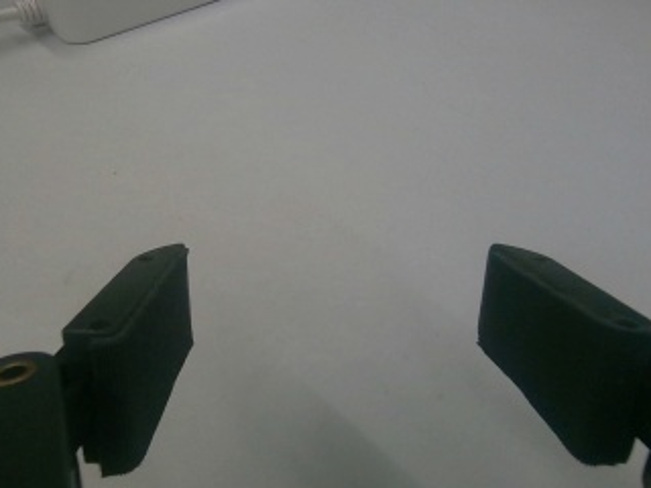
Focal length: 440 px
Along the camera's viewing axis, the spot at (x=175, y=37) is 28.8 centimeters out.
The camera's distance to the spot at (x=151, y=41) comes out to 28.5 centimeters.
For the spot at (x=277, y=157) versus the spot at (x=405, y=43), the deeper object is the spot at (x=405, y=43).
